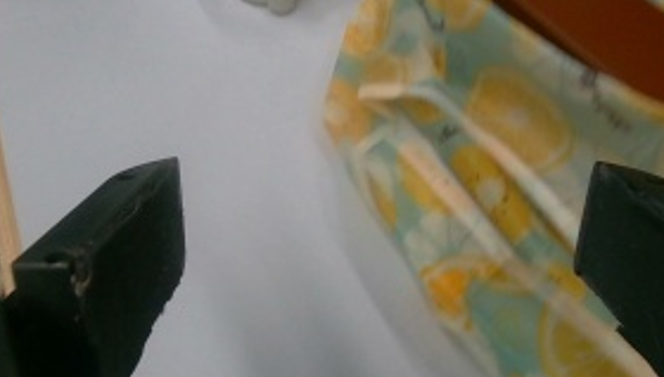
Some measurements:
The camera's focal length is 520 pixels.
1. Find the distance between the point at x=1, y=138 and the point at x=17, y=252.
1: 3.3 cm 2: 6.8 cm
2
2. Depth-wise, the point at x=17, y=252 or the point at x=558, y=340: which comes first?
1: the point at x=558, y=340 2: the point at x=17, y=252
1
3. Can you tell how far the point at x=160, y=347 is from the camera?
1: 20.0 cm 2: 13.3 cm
1
